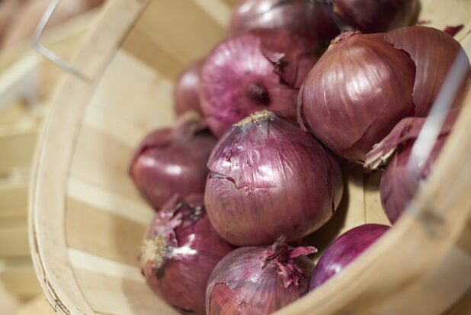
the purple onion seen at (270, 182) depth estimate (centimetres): 35.7
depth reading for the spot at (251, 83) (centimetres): 42.3
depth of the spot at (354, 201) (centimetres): 39.9
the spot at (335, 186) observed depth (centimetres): 37.5
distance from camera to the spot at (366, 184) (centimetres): 39.9
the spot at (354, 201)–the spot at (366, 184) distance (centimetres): 1.4
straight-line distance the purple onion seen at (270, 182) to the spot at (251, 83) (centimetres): 9.3
